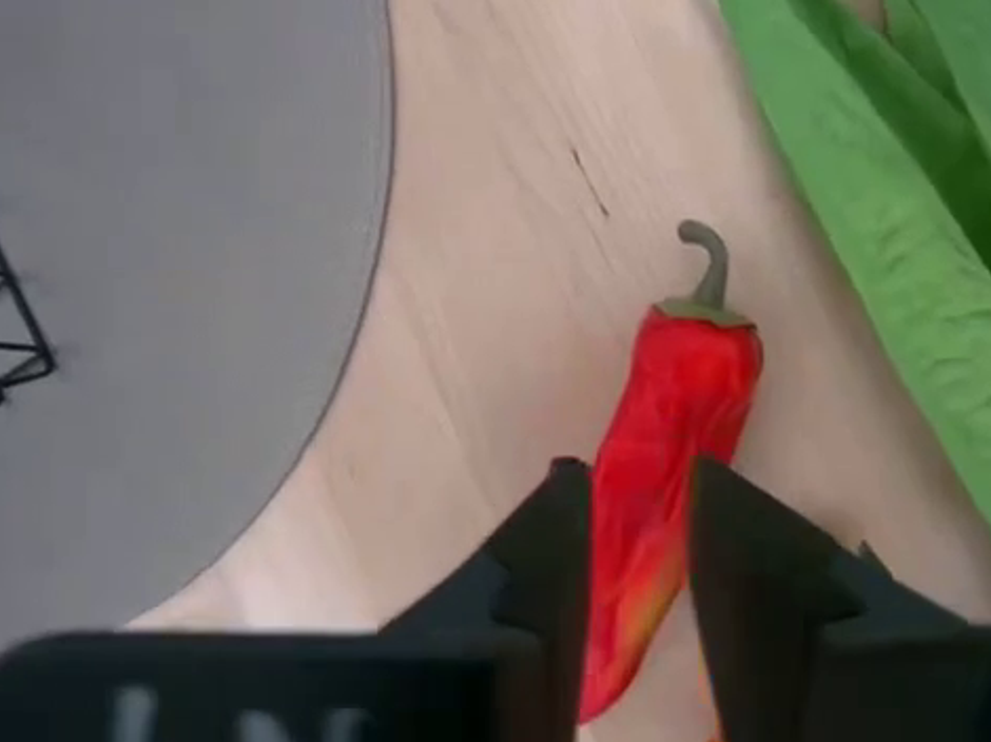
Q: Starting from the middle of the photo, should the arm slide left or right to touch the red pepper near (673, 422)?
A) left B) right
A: B)
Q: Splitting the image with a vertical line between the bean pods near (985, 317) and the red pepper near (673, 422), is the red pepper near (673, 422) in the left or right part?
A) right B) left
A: B)
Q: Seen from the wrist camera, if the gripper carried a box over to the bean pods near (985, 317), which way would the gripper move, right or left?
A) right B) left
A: A)
